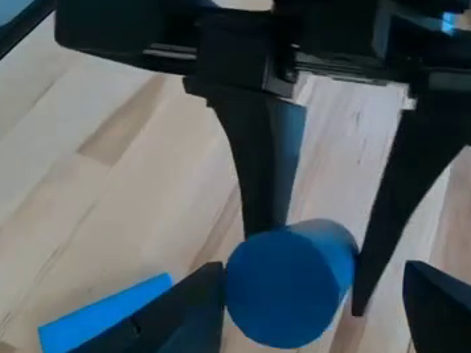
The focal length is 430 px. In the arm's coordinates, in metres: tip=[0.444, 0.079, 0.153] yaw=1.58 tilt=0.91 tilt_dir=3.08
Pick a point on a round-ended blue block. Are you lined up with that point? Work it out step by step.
Round-ended blue block: at (291, 265)
Going straight down, the gripper lands at: (317, 279)
Gap right in the picture ≈ -0.007 m
Gap up in the picture ≈ 0.001 m
Picture right, in the arm's axes = (cos(yaw), sin(yaw)) = (cos(1.58), sin(1.58)) = (-0.009, 1.000)
Picture up, in the arm's axes = (-sin(yaw), cos(yaw)) = (-1.000, -0.009)
Move = gap right × picture right + gap up × picture up = -0.007 × (-0.009, 1.000) + 0.001 × (-1.000, -0.009) = (-0.001, -0.007) m
Goal = tip + move = (0.444, 0.079) + (-0.001, -0.007) = (0.443, 0.072) m
Length of the move = √((-0.001)² + (-0.007)²) = 0.007 m
Lined up (within 0.02 m)? 0.007 < 0.02, so yes
